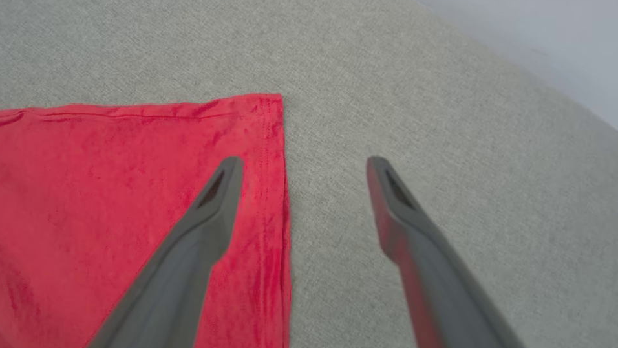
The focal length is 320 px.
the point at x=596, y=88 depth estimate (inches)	18.2
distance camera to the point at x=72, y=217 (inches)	9.0
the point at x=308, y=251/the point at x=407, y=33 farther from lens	point at x=407, y=33
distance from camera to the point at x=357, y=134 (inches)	10.6
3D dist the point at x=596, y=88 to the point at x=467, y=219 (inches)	15.5
